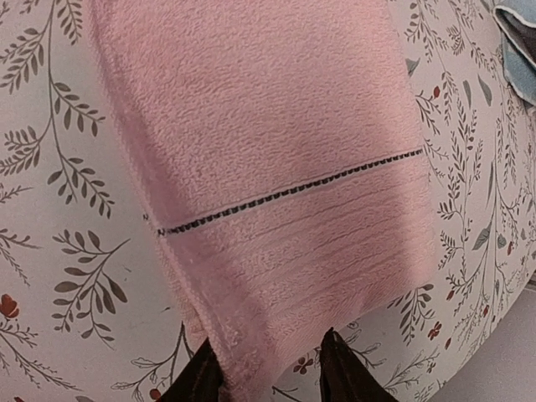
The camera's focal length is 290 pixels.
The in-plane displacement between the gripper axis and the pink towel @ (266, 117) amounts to 0.2 cm left and 6.9 cm up.
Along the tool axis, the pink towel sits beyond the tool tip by 5.5 cm.
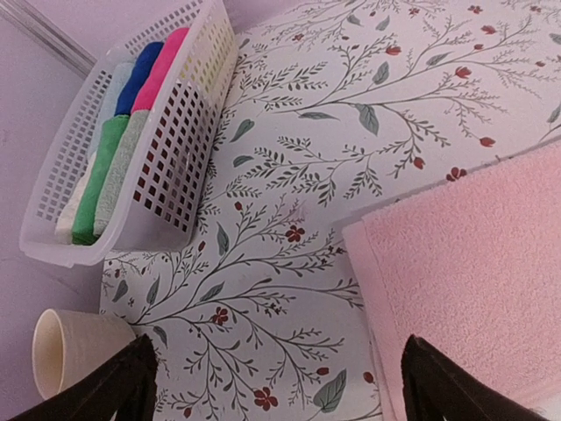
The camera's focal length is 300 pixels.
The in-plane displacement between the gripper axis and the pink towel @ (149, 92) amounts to 14.1 cm left and 7.5 cm up.
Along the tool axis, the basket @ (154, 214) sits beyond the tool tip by 12.6 cm.
